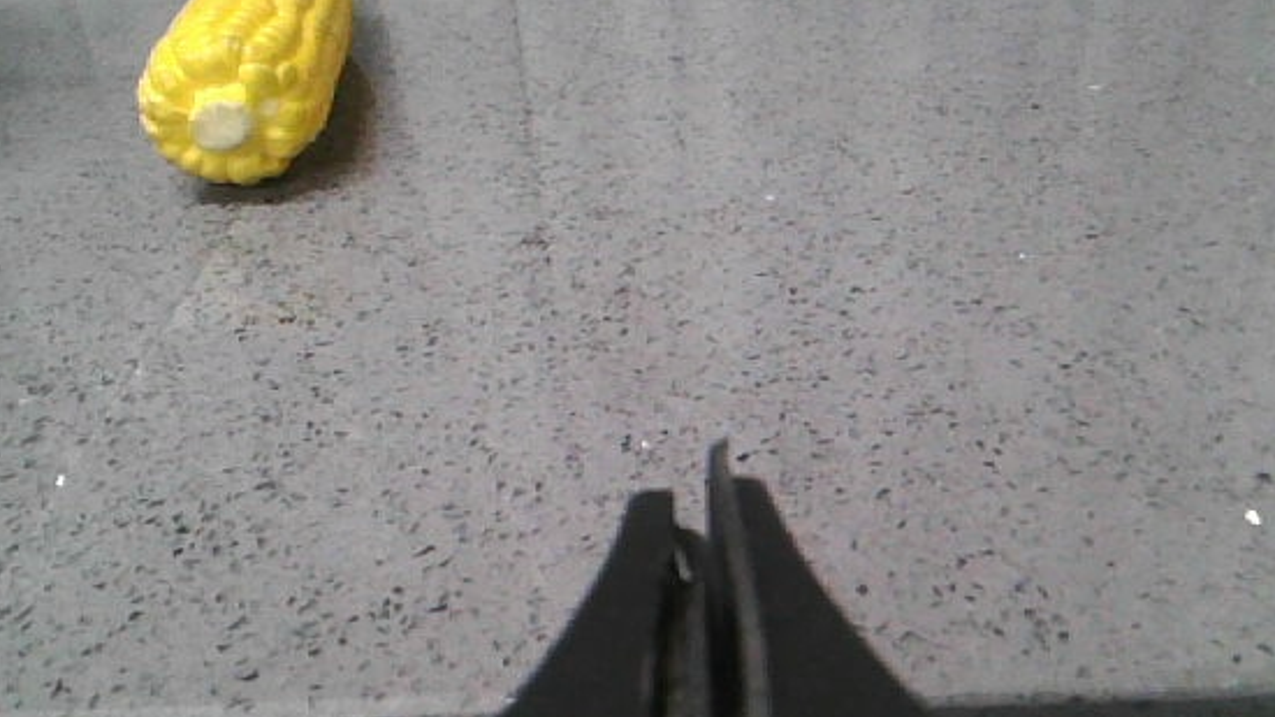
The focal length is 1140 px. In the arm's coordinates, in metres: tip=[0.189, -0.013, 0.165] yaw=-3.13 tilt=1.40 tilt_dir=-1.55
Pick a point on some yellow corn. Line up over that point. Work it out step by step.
Yellow corn: pixel (246, 66)
Spot straight below the gripper: below the image
Offset right in the image ≈ -0.121 m
Offset up in the image ≈ 0.207 m
Image right, in the arm's axes = (cos(yaw), sin(yaw)) = (cos(-3.13), sin(-3.13)) = (-1.000, -0.012)
Image up, in the arm's axes = (-sin(yaw), cos(yaw)) = (0.012, -1.000)
Move = offset right × image right + offset up × image up = -0.121 × (-1.000, -0.012) + 0.207 × (0.012, -1.000) = (0.123, -0.206) m
Goal = tip + move = (0.189, -0.013) + (0.123, -0.206) = (0.312, -0.219) m
Length of the move = √(0.123² + (-0.206)²) = 0.240 m
Lined up before the move (within 0.02 m)? 0.240 ≥ 0.02, so no
